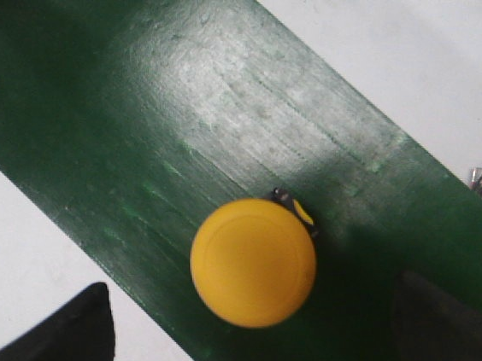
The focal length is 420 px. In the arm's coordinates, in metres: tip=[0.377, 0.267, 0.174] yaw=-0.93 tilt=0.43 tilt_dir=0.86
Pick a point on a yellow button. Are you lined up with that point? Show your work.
Yellow button: pixel (253, 262)
Spot straight below the gripper: (259, 301)
Offset right in the picture ≈ -0.001 m
Offset up in the picture ≈ 0.012 m
Picture right, in the arm's axes = (cos(yaw), sin(yaw)) = (cos(-0.93), sin(-0.93)) = (0.598, -0.802)
Picture up, in the arm's axes = (-sin(yaw), cos(yaw)) = (0.802, 0.598)
Move = offset right × picture right + offset up × picture up = -0.001 × (0.598, -0.802) + 0.012 × (0.802, 0.598) = (0.009, 0.008) m
Goal = tip + move = (0.377, 0.267) + (0.009, 0.008) = (0.386, 0.275) m
Distance to move = √(0.009² + 0.008²) = 0.012 m
Lined up (within 0.02 m)? 0.012 < 0.02, so yes
